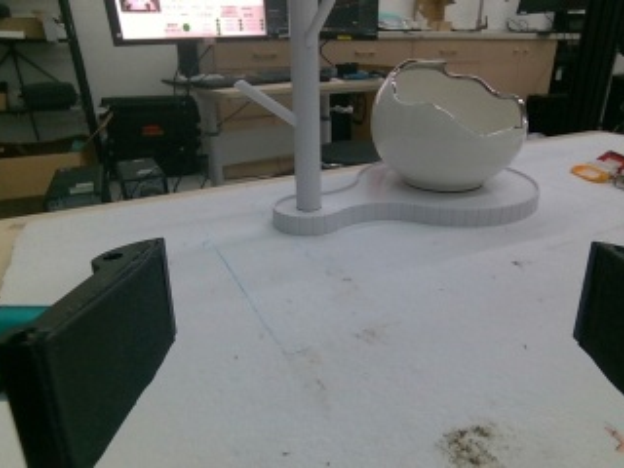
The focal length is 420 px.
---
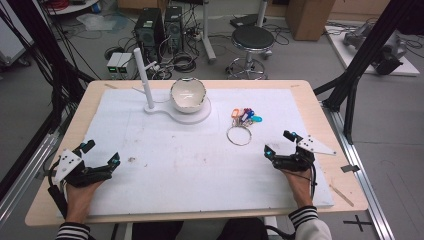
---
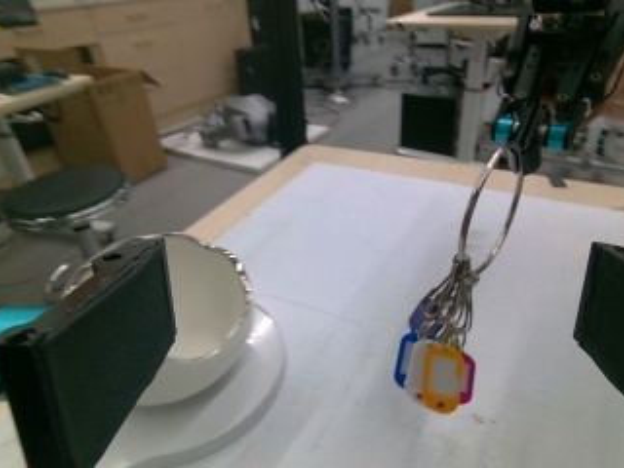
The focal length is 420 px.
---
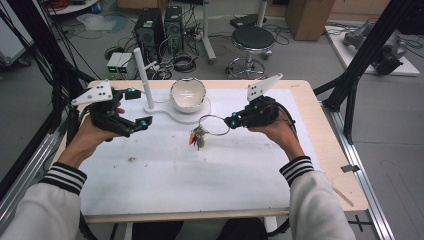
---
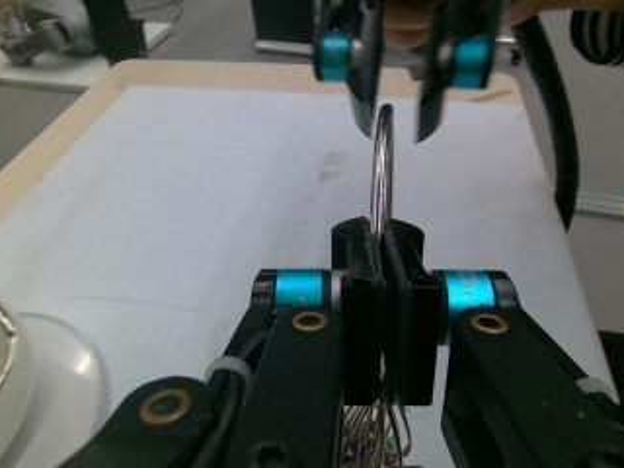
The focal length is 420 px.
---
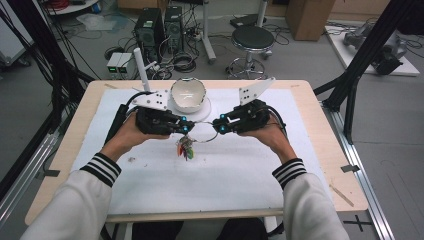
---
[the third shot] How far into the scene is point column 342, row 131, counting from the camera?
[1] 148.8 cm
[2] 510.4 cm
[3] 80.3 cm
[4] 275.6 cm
4

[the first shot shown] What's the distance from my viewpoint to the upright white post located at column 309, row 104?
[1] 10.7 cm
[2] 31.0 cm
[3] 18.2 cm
2

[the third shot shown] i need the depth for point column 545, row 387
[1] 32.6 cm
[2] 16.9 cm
1

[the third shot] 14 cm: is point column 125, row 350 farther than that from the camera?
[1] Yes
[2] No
2

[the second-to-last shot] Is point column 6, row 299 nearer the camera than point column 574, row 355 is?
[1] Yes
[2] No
2

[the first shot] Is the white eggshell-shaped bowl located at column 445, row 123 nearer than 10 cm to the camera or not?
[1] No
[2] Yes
1

